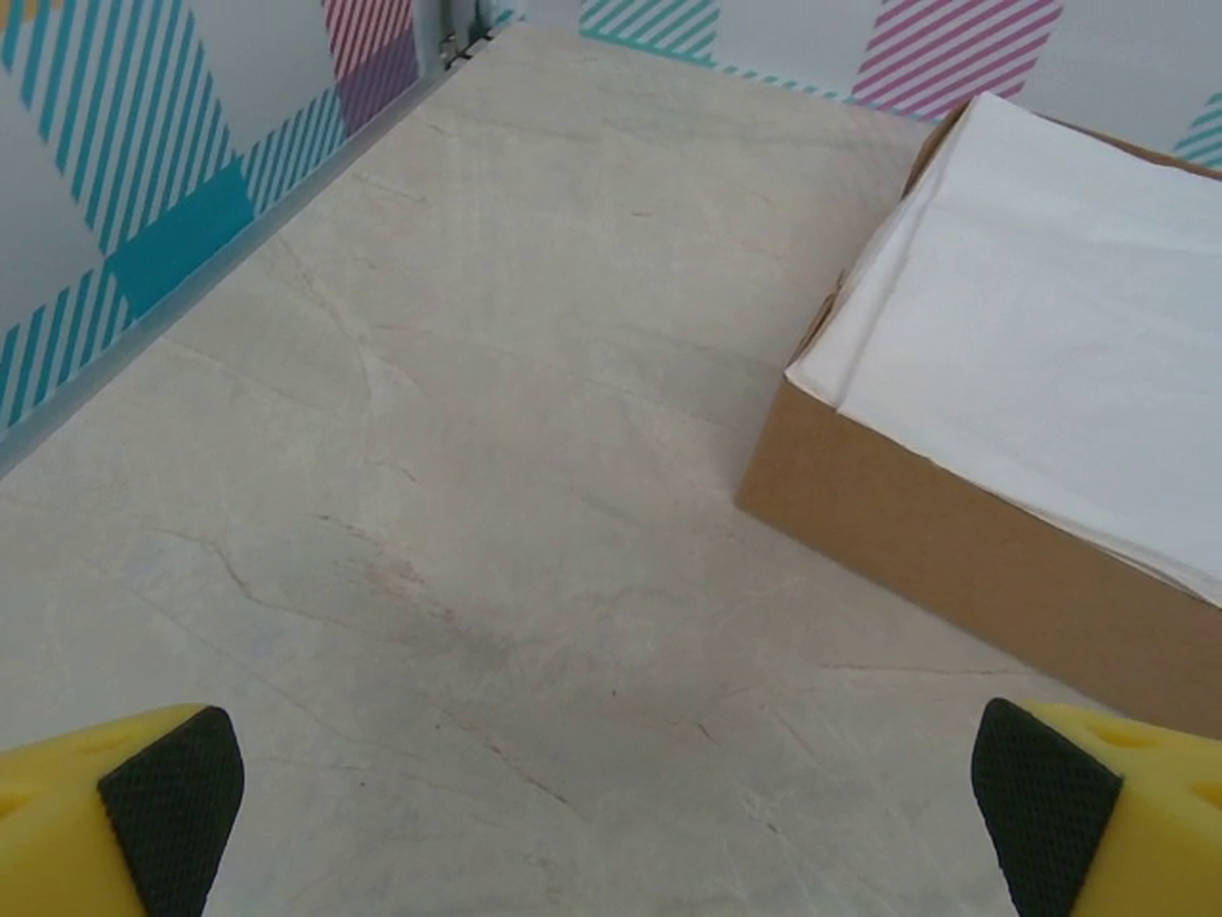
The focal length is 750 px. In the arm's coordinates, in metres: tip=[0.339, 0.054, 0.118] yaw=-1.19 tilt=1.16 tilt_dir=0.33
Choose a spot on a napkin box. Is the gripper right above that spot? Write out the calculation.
Napkin box: at (1041, 402)
Where the gripper would land: (559, 899)
Error right in the picture ≈ 0.119 m
Error up in the picture ≈ 0.102 m
Picture right, in the arm's axes = (cos(yaw), sin(yaw)) = (cos(-1.19), sin(-1.19)) = (0.372, -0.928)
Picture up, in the arm's axes = (-sin(yaw), cos(yaw)) = (0.928, 0.372)
Move = error right × picture right + error up × picture up = 0.119 × (0.372, -0.928) + 0.102 × (0.928, 0.372) = (0.139, -0.072) m
New position = tip + move = (0.339, 0.054) + (0.139, -0.072) = (0.478, -0.018) m
Length of the move = √(0.139² + (-0.072)²) = 0.157 m
Lined up (within 0.02 m)? 0.157 ≥ 0.02, so no
